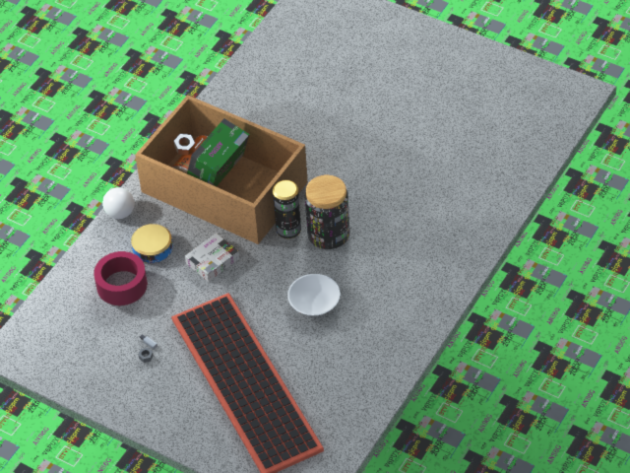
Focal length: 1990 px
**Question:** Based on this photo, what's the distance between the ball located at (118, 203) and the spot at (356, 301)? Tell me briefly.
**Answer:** Measured in 3D, the distance from the ball located at (118, 203) to the spot at (356, 301) is 55cm.

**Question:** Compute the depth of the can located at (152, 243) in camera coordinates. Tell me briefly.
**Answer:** The camera is separated from the can located at (152, 243) by 415cm.

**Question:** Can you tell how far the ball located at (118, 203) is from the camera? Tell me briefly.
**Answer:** From where the picture was taken, the ball located at (118, 203) is about 419cm away.

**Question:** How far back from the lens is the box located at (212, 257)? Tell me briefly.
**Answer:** Relative to the camera, the box located at (212, 257) sits at a depth of 413cm.

